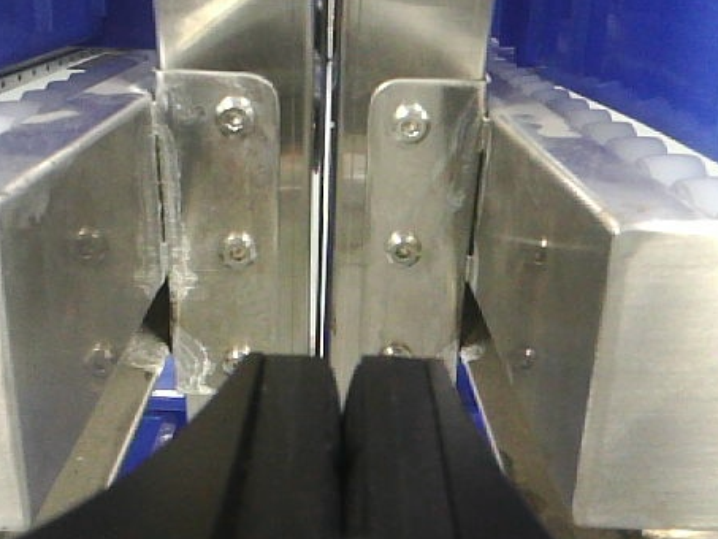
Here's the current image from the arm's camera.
### Camera distance of the spot at pixel x=110, y=516? Tell me briefly.
6.8 cm.

### Straight-line distance, the spot at pixel x=385, y=420 to the spot at pixel x=428, y=232? Tell me briefly.
19.4 cm or so.

### Is the spot at pixel x=566, y=451 more remote from the camera than the spot at pixel x=652, y=56?
No.

### Determine the distance from the spot at pixel x=652, y=56 to the spot at pixel x=468, y=520. Tell me briefly.
roughly 33.9 cm

### Looking at this photo, what's the depth of the spot at pixel x=468, y=520? Answer in a sentence.
The camera is 7.3 cm from the spot at pixel x=468, y=520.

### What's the 3D distance the spot at pixel x=566, y=451 to the spot at pixel x=110, y=516? Tell me briefly.
About 8.9 cm, straight-line.

